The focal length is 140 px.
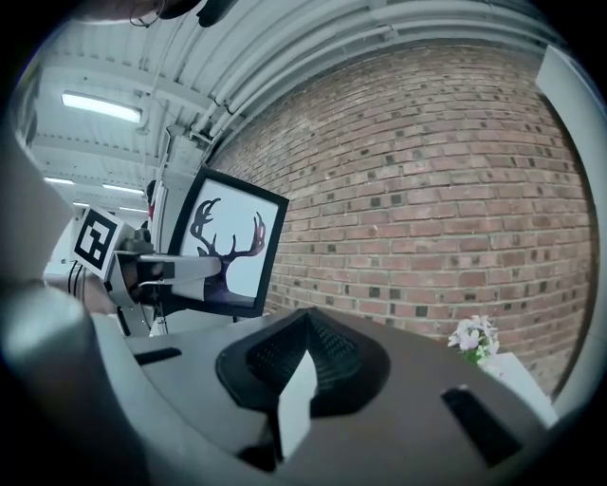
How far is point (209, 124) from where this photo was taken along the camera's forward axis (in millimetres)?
1281

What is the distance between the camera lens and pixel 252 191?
0.20 metres

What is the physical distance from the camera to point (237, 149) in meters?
1.35

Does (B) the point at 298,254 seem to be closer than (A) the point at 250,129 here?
Yes

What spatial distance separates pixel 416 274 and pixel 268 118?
157.8 cm

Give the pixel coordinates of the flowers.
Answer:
(475,337)

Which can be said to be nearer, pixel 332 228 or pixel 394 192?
pixel 394 192

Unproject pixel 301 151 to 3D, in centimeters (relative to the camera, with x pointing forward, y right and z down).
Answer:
(78.1, -4.1, -52.5)

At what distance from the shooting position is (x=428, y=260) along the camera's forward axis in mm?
404

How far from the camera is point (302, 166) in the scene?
766mm

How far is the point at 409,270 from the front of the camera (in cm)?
43.9

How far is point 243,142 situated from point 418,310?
6.241 ft

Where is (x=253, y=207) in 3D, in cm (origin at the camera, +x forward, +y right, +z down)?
(20.4, -8.1, -4.7)

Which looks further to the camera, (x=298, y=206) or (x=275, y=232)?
(x=298, y=206)

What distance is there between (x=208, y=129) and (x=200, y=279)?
220.4 centimetres

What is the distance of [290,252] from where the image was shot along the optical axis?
761 mm

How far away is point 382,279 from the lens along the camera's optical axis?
49.1 centimetres

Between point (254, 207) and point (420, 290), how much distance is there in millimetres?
566
